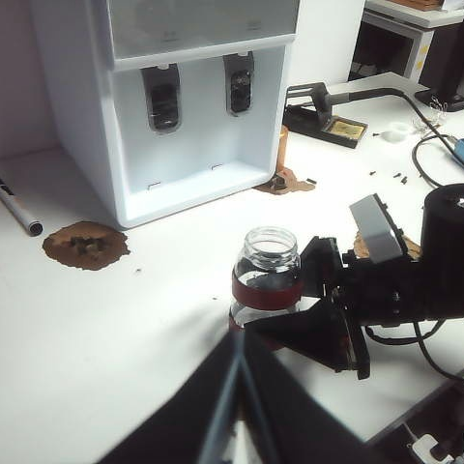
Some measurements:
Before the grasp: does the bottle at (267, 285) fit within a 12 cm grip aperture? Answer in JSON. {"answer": true}
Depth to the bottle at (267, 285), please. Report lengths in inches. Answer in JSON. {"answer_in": 14.8}
